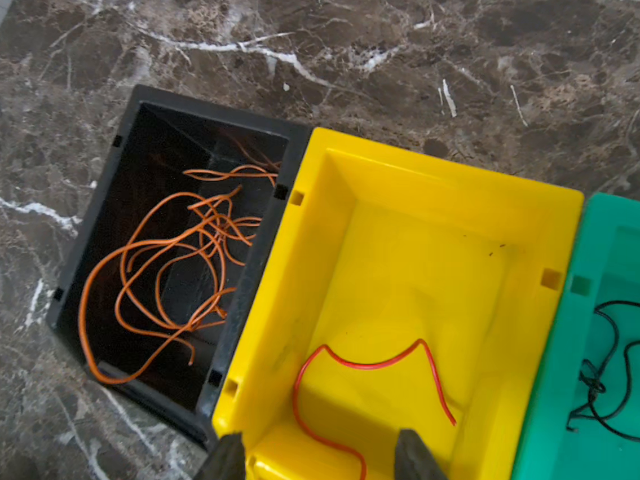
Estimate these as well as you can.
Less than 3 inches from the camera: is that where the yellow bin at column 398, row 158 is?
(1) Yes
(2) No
2
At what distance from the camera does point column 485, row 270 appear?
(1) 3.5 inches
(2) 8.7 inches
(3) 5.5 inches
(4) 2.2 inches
2
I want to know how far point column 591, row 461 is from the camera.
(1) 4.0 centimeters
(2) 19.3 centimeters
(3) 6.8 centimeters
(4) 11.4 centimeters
2
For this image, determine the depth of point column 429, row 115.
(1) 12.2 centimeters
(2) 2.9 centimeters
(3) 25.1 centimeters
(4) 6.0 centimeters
3
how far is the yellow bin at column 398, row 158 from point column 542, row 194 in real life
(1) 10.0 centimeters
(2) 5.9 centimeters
2
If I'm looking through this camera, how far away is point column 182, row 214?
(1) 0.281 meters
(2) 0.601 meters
1
